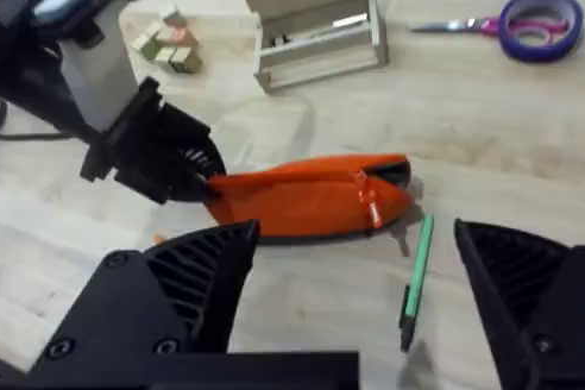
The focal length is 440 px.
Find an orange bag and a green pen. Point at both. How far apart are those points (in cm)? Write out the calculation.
Orange bag: pixel (331, 195), depth ≈ 43.5 cm
Green pen: pixel (413, 291), depth ≈ 43.5 cm
Difference across the image ≈ 12.7 cm
Depth difference = 43.5 − 43.5 = 0.0 cm
Distance = √(difference across the image² + depth difference²) = √(12.7² + 0.0²) = 12.7 cm
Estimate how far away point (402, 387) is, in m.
0.401
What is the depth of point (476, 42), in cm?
58.6
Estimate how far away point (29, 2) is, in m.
0.314
